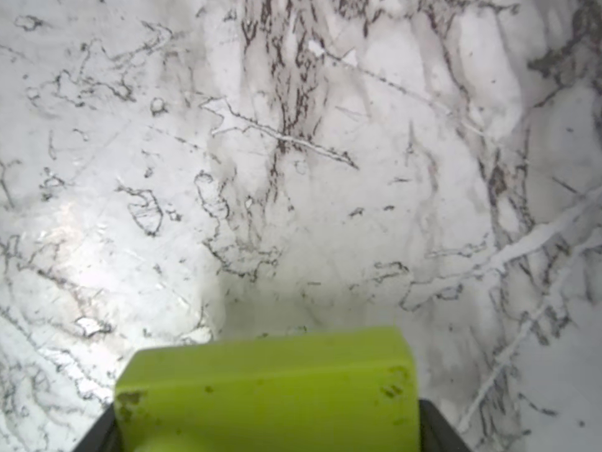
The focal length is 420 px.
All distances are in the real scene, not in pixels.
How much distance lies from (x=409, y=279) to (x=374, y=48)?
0.204 feet

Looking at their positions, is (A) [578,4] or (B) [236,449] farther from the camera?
(A) [578,4]

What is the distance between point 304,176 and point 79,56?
0.231 ft

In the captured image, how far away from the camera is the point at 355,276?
0.407 feet

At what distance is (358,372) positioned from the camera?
0.275 feet

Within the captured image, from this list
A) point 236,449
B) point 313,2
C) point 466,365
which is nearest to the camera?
point 236,449

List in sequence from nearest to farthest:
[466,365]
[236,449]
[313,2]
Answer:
1. [236,449]
2. [313,2]
3. [466,365]

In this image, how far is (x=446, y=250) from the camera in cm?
12.4

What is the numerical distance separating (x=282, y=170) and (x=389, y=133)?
3.2cm

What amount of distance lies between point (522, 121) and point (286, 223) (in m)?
0.071

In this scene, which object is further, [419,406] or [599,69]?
[599,69]

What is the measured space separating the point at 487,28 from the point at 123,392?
12.2cm

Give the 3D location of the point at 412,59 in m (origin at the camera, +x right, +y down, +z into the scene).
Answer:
(0.030, -0.043, 0.114)

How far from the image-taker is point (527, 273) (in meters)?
0.126

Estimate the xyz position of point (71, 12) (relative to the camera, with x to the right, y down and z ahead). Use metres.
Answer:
(-0.064, -0.055, 0.107)

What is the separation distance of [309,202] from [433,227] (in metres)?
0.036

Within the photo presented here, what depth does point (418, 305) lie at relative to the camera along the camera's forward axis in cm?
12.6

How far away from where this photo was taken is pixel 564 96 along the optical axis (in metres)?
0.117

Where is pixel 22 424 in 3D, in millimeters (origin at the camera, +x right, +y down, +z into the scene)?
(-86, 57, 128)

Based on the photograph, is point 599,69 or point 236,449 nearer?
point 236,449

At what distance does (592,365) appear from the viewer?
13.2cm

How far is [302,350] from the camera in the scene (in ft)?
0.295

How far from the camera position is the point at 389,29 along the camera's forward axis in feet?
0.367
